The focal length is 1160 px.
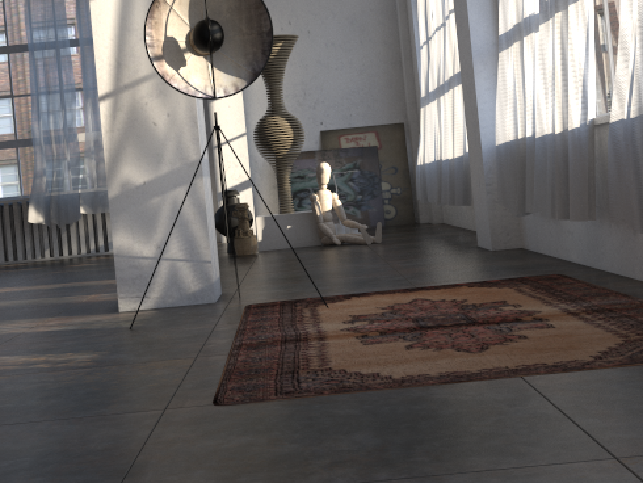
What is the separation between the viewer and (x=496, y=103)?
853 cm

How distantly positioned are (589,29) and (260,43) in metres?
1.83

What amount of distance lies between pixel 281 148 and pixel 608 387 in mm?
9548

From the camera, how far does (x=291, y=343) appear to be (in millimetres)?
4843

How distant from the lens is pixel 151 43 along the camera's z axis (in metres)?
6.41

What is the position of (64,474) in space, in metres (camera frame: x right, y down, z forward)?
(-0.63, 0.57, 2.88)

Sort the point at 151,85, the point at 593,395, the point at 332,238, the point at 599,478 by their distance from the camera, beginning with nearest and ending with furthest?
the point at 599,478, the point at 593,395, the point at 151,85, the point at 332,238

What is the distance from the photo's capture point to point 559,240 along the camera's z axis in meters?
7.78

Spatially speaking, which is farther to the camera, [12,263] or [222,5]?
[12,263]

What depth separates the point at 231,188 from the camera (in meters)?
15.5

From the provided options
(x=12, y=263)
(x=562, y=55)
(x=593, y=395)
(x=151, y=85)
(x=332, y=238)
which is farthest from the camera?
(x=12, y=263)

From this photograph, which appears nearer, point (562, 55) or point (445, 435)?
point (445, 435)

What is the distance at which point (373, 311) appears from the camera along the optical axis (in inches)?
225

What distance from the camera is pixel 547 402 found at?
10.5 ft

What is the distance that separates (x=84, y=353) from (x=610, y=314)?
2277mm

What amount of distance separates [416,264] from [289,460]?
577 centimetres

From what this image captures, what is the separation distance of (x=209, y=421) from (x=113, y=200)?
3841mm

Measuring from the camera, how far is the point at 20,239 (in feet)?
51.0

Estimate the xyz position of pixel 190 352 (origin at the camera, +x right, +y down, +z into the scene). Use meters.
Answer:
(-0.55, 0.46, 4.90)

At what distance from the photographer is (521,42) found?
7.91 meters

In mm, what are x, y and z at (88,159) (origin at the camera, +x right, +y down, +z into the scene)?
(-3089, -1087, 15270)

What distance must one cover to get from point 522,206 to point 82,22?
921cm
